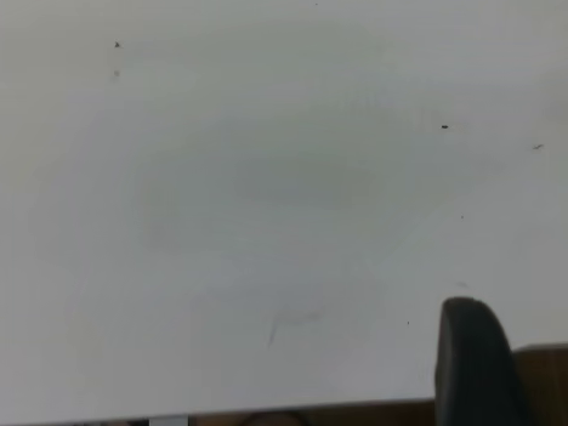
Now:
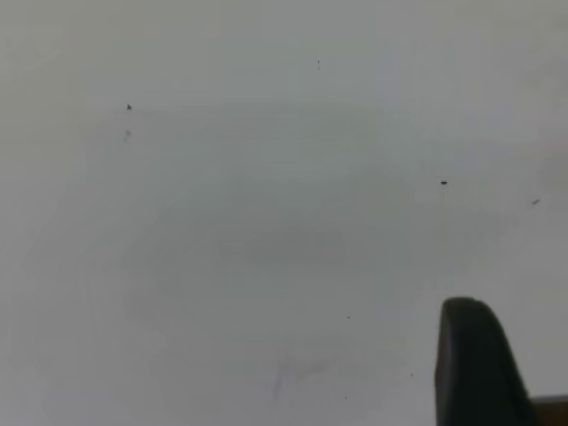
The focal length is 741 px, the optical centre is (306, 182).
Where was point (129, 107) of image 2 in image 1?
[118, 42]
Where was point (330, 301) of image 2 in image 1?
[327, 245]
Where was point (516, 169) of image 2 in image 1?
[521, 110]
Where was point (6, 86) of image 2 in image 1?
out of view
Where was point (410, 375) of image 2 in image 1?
[407, 320]
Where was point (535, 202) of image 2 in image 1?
[540, 145]
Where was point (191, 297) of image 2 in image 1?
[185, 240]
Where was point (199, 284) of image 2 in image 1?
[193, 226]
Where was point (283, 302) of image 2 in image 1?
[279, 246]
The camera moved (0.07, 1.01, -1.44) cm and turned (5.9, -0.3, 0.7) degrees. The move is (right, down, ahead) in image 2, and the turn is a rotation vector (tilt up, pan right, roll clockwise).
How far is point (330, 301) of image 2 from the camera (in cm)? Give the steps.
Match in image 1: (327, 245)
Lens distortion: small
With the camera's turn undone = (327, 245) rotated by (-5.9, 0.3, -0.7) degrees = (332, 323)
Parallax in y = 323 - 301 = 22 px
Pixels from centre = 323 - 182 = 141 px
Depth = (focal length * move down - pixels from centre * move ahead) / parallax = (741 * 1.01 - 141 * (-1.44)) / 22 = (748.41 - (-203.04)) / 22 = 951.45 / 22 = 43.2 cm
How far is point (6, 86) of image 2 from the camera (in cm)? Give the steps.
Match in image 1: out of view, so can't triangulate
Depth by eye ≈ 50.2 cm
